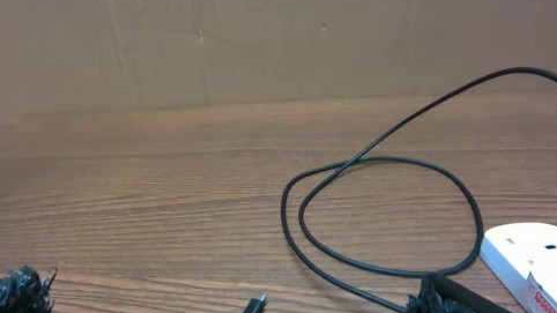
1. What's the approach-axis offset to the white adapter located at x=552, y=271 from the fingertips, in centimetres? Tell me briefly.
11.8 cm.
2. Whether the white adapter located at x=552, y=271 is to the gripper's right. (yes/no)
yes
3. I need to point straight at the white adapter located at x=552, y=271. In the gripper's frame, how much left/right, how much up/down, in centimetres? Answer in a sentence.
Move 20.6 cm to the right and 10.0 cm down.
